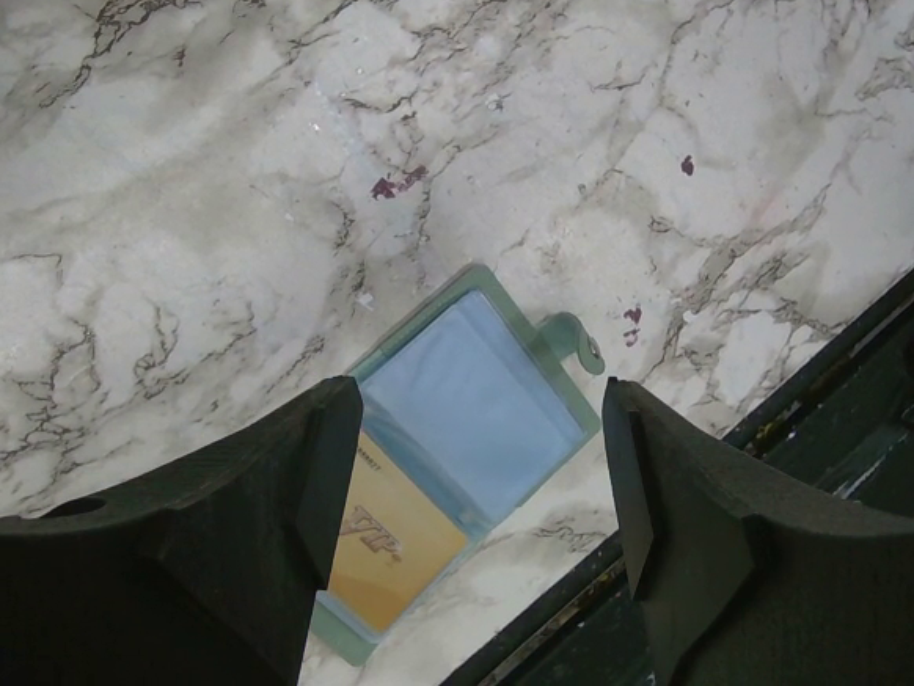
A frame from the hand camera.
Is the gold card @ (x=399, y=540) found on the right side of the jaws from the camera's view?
nope

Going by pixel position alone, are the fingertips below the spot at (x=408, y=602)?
nope

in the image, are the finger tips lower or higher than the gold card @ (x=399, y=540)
higher

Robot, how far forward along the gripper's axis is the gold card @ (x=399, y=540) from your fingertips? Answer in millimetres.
about 15 millimetres

